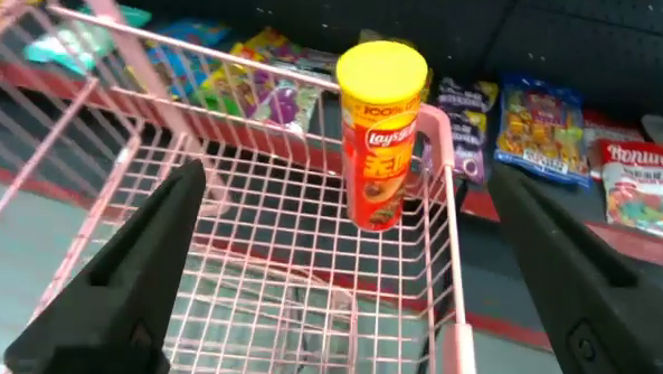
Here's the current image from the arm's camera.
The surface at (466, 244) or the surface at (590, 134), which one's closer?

The surface at (590, 134)

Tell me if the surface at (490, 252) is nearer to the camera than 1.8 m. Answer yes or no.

Yes

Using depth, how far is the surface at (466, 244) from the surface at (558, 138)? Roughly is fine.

0.43 m

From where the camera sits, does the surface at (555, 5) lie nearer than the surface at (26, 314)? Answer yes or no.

Yes

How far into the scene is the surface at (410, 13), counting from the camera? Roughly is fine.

0.70 m

